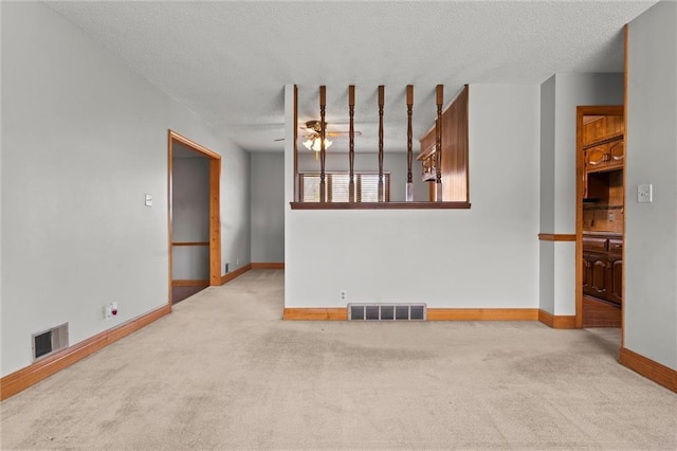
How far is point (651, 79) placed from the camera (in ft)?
8.55

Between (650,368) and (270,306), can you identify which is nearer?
(650,368)

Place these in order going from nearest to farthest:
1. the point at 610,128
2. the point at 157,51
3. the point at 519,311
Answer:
the point at 157,51
the point at 519,311
the point at 610,128

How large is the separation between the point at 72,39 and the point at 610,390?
4411 millimetres

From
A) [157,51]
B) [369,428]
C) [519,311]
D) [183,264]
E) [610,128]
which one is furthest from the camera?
[183,264]

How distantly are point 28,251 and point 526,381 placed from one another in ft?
10.8

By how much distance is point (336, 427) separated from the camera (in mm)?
1966

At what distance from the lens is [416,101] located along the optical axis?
476 centimetres

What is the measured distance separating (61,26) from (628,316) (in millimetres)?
4588

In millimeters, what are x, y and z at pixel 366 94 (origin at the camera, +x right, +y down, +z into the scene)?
(326, -1521, 4523)

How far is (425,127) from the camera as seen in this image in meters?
6.15

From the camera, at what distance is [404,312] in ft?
13.6

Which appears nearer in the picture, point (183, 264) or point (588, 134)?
point (588, 134)

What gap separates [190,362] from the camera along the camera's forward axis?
2887 millimetres

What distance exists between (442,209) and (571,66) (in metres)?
1.78

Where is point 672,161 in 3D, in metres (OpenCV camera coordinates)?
(2.10, -0.40, 2.44)

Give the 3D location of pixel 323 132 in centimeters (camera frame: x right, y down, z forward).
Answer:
(-17, -100, 421)

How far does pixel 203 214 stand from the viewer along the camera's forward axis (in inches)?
284

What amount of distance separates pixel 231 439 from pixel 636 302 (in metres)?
2.80

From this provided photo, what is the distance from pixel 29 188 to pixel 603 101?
4.88 metres

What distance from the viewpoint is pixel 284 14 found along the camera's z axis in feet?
8.98

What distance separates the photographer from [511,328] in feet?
12.5
